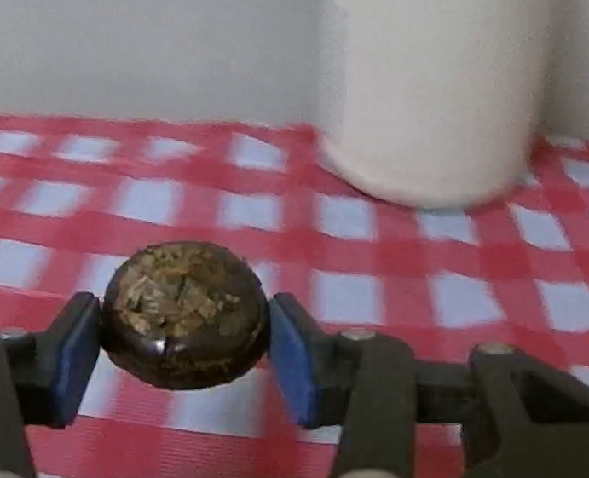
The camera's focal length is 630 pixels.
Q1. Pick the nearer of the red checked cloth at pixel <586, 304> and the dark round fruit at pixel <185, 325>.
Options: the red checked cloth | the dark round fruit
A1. the dark round fruit

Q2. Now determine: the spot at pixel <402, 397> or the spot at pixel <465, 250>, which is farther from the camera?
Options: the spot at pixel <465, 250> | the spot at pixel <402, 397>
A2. the spot at pixel <465, 250>

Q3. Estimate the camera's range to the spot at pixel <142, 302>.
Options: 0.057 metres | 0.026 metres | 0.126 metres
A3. 0.126 metres

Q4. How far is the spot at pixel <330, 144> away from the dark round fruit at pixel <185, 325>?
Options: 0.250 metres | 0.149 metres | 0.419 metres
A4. 0.250 metres

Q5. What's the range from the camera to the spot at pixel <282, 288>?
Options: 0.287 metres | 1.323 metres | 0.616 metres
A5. 0.287 metres

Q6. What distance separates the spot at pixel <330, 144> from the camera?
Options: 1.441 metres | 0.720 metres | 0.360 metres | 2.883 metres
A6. 0.360 metres

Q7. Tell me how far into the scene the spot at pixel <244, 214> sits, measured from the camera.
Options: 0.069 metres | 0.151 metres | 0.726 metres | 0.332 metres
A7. 0.332 metres

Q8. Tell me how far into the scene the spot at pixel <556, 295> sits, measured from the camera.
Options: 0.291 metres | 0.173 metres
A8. 0.291 metres

